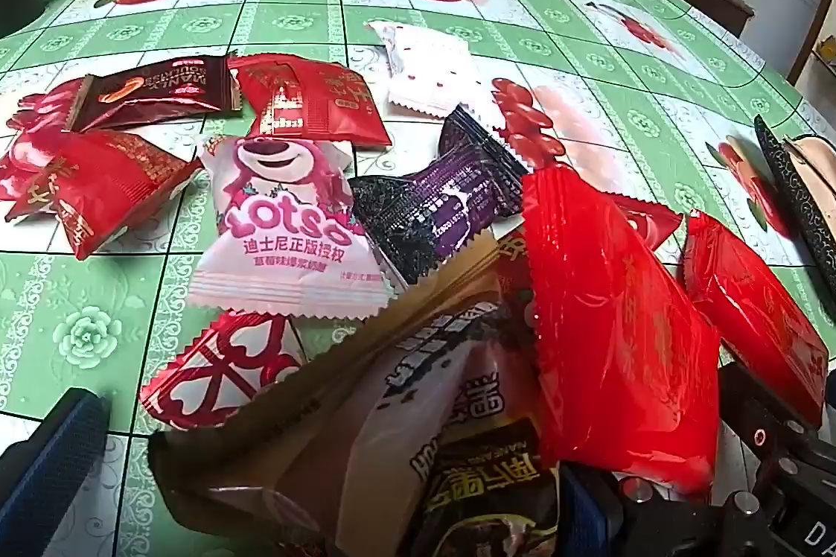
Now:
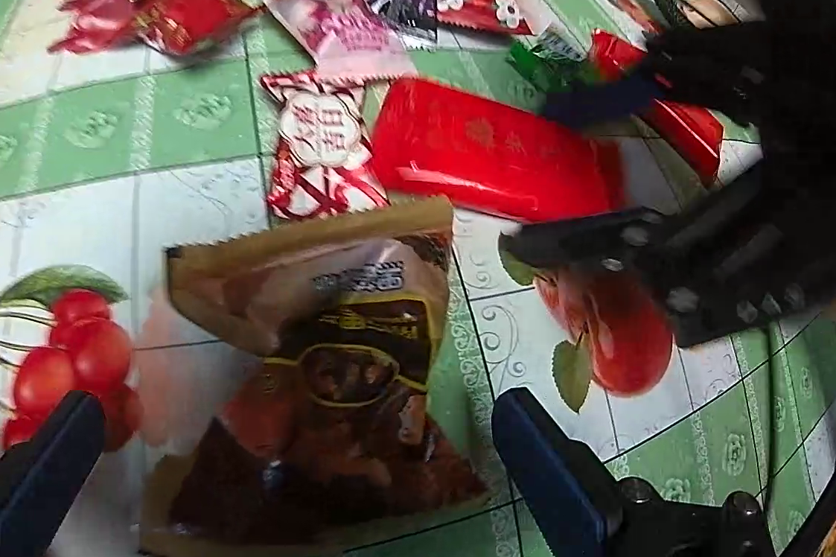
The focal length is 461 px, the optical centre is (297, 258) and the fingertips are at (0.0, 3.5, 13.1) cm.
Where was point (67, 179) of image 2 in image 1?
out of view
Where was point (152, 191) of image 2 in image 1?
[0, 442]
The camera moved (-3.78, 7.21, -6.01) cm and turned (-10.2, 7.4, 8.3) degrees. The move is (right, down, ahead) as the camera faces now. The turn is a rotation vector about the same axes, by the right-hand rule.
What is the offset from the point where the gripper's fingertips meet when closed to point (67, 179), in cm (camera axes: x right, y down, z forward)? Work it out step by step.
Same point in image 1: out of view, so can't triangulate
Estimated depth ≈ 16.2 cm
Right of the camera ≈ -9.0 cm
Down from the camera ≈ -3.1 cm
Offset = (right, down, depth) − fingertips = (-9.0, -3.1, 16.2) − (0.0, 3.5, 13.1) = (-9.0, -6.6, 3.1) cm
Between the fingers? no
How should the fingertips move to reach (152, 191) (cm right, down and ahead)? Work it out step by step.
Same point in image 1: (0, 442)
Lens distortion: too large to triangulate
Estimated depth ≈ 16.1 cm
Right of the camera ≈ -5.3 cm
Down from the camera ≈ -2.5 cm
Offset = (right, down, depth) − fingertips = (-5.3, -2.5, 16.1) − (0.0, 3.5, 13.1) = (-5.3, -6.0, 3.0) cm
Between the fingers? no
